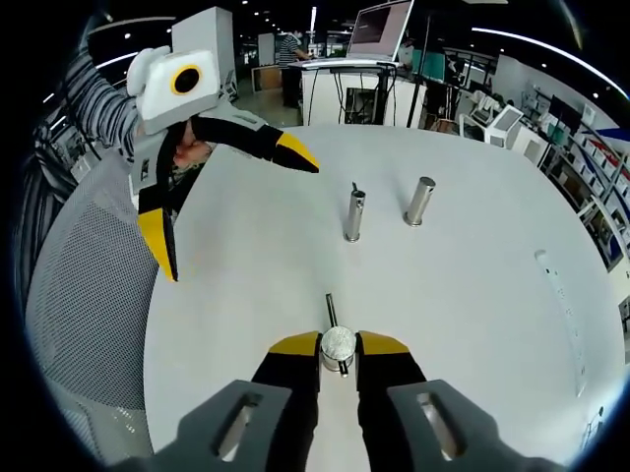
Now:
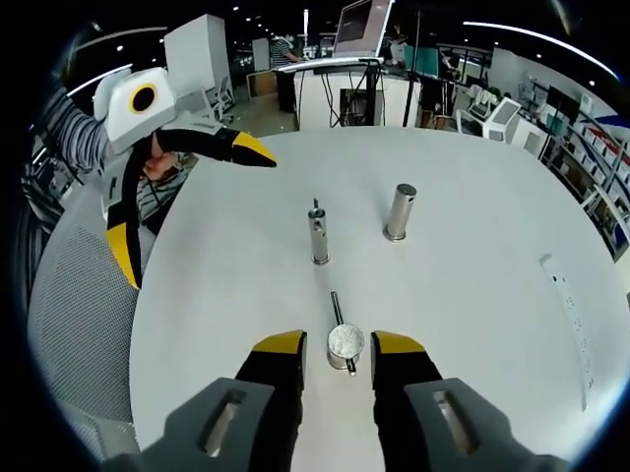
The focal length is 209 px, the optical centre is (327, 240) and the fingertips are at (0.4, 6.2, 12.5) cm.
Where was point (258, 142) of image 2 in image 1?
[301, 143]
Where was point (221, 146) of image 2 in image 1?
[263, 143]
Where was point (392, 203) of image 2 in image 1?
[414, 192]
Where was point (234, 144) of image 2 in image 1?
[278, 143]
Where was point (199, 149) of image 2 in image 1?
[237, 144]
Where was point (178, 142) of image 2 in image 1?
[215, 132]
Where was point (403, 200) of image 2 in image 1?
[424, 190]
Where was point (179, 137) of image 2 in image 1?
[217, 127]
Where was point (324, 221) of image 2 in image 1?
[364, 201]
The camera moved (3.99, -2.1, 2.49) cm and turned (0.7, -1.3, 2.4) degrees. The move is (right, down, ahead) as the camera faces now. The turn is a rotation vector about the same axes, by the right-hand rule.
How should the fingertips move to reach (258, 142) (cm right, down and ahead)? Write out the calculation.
Match in image 1: (301, 143)
Lens distortion: too large to triangulate
Depth by eye ≈ 17.4 cm
Right of the camera ≈ -6.6 cm
Down from the camera ≈ -9.4 cm
Offset = (right, down, depth) - fingertips = (-6.6, -9.4, 17.4) - (0.4, 6.2, 12.5) = (-7.0, -15.6, 4.9) cm
Between the fingers? no
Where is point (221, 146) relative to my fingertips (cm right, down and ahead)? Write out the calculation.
Match in image 1: (263, 143)
Lens distortion: too large to triangulate
Depth by eye ≈ 16.1 cm
Right of the camera ≈ -9.8 cm
Down from the camera ≈ -8.8 cm
Offset = (right, down, depth) - fingertips = (-9.8, -8.8, 16.1) - (0.4, 6.2, 12.5) = (-10.2, -15.0, 3.6) cm
Between the fingers? no
